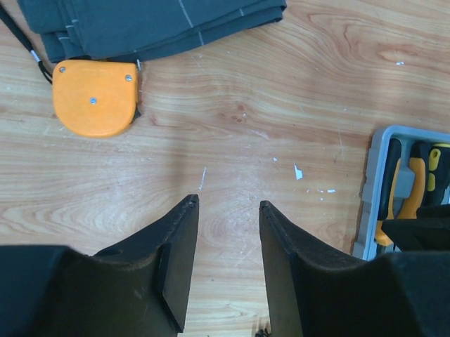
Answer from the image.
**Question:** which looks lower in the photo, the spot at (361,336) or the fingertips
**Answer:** the spot at (361,336)

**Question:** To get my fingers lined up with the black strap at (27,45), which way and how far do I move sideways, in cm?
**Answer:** 15.4 centimeters to the left

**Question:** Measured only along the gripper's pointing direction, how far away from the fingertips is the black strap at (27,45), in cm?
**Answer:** 11.8 centimeters

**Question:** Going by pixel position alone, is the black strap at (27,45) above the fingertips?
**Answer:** yes

